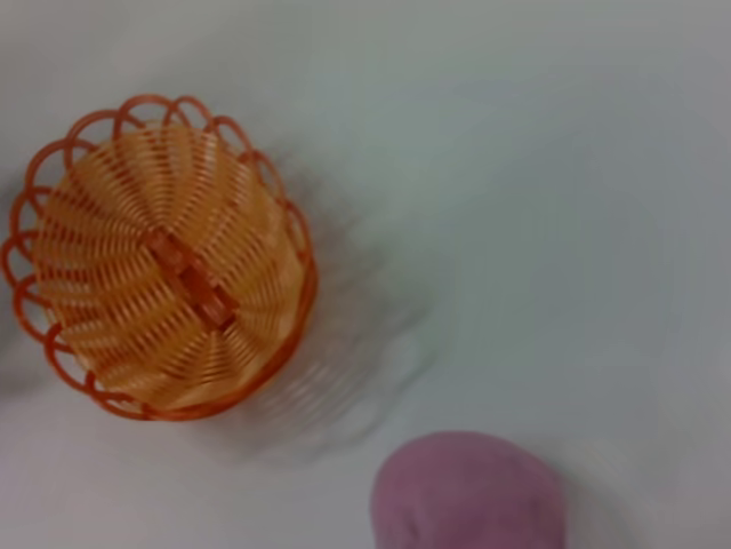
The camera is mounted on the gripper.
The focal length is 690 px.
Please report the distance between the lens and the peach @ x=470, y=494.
20.9 centimeters.
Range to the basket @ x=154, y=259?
33.9 centimeters.
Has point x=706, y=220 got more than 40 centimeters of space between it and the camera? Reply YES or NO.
NO.
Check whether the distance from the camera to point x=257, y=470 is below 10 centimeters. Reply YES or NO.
NO.
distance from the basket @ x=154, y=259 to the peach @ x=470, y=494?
20.2 centimeters.
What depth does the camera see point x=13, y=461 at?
31.3 centimeters.
